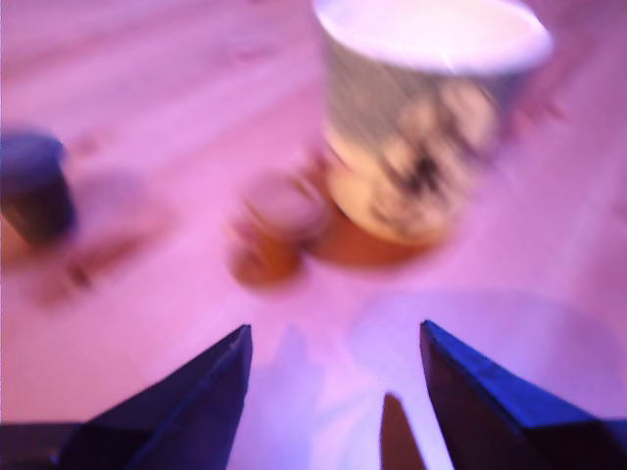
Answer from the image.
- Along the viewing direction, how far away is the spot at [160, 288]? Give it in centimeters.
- 17.8 cm.
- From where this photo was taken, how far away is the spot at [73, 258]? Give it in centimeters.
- That's 18.9 cm.
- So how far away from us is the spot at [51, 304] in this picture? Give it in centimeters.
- About 17.2 cm from the camera.
